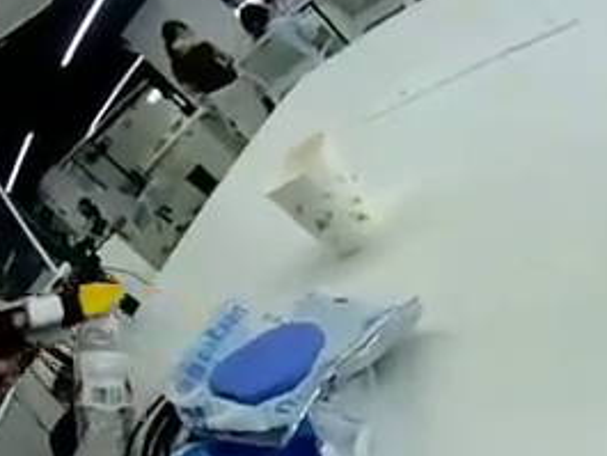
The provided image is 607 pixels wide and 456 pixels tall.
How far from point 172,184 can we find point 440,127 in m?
4.594

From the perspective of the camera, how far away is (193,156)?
4.642m

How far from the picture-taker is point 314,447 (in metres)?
0.213

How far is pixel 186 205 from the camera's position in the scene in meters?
4.755

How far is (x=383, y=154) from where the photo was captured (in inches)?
19.00

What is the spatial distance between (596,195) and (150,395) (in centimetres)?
46.5

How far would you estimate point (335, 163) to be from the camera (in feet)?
1.177

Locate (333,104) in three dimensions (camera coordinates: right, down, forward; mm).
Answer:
(47, -210, 802)

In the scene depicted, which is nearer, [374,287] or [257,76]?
[374,287]

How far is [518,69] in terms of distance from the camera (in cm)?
40.9

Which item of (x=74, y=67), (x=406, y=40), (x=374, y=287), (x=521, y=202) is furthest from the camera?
(x=74, y=67)

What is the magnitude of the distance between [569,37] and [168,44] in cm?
377.4

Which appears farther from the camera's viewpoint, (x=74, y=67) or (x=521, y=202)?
(x=74, y=67)

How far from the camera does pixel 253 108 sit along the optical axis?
12.450ft

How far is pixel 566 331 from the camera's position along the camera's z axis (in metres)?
0.188

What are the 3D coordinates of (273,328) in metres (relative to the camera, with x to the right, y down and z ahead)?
(-0.022, 0.071, 0.338)

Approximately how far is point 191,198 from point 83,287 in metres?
4.496

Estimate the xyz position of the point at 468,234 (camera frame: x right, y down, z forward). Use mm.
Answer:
(103, 3, 292)

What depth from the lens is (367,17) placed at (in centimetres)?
272.5

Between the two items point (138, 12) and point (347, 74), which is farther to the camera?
point (138, 12)

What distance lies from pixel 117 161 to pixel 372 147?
5.089 m

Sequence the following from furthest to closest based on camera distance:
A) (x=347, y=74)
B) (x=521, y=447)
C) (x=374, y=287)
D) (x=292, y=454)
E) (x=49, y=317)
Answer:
(x=347, y=74)
(x=49, y=317)
(x=374, y=287)
(x=292, y=454)
(x=521, y=447)

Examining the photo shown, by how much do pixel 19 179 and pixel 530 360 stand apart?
19.335 ft
